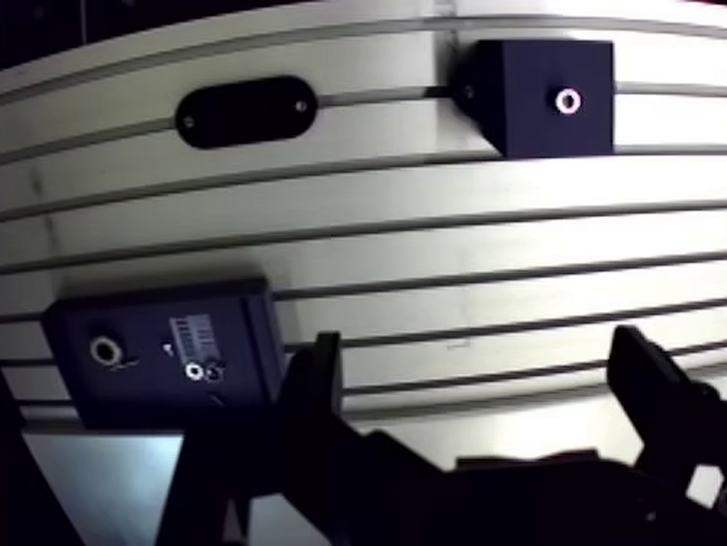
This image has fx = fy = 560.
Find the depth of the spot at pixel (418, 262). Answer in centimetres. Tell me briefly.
Seen from the camera, the spot at pixel (418, 262) lies at a depth of 43.9 centimetres.
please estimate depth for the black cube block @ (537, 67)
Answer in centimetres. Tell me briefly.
The distance from the camera to the black cube block @ (537, 67) is 30.9 centimetres.
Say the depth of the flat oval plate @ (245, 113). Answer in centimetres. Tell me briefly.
The range from the camera to the flat oval plate @ (245, 113) is 37.7 centimetres.
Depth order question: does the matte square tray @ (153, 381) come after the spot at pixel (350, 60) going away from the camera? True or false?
true
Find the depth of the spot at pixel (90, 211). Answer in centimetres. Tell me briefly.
From where the picture was taken, the spot at pixel (90, 211) is about 41.7 centimetres away.
